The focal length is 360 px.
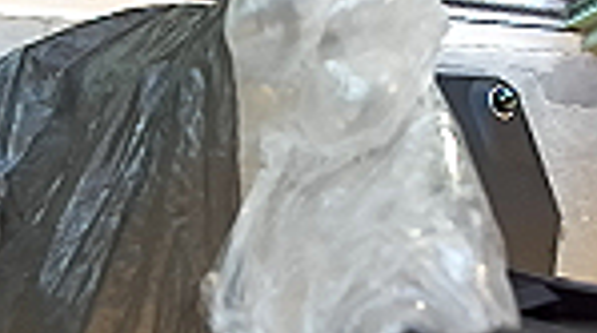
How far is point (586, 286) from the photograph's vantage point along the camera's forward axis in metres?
0.096

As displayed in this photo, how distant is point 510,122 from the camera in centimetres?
57.7

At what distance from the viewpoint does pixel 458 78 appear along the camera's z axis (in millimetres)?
579

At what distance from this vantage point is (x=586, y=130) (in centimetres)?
104.9

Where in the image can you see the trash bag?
[126, 170]

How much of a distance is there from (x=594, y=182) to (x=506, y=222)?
2.358 ft

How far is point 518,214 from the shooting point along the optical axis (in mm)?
546

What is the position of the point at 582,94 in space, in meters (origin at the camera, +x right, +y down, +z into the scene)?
(0.824, -0.210, 1.068)

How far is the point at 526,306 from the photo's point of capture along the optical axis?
0.094m

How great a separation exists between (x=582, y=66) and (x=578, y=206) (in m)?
0.418

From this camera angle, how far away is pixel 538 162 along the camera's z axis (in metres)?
0.581

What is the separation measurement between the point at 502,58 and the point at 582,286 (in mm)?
1078

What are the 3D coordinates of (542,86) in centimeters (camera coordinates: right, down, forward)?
(68.5, -22.5, 103.2)

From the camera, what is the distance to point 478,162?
0.547 m

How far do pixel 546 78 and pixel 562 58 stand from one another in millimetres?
98
